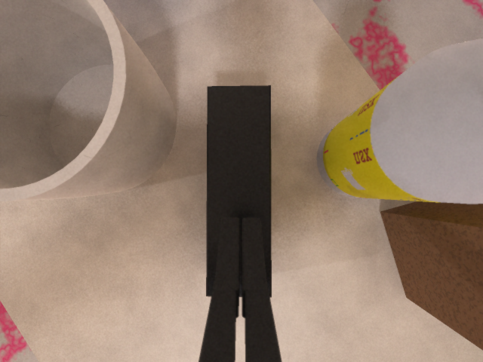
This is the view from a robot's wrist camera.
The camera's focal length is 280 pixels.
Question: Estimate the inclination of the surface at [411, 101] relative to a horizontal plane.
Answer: around 70°

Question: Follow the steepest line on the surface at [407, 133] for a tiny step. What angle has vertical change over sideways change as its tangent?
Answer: around 70°

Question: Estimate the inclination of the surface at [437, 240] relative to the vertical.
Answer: around 0°

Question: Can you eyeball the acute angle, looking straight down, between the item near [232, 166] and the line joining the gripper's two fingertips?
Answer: around 90°

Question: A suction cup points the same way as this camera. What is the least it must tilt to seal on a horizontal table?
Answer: around 3°

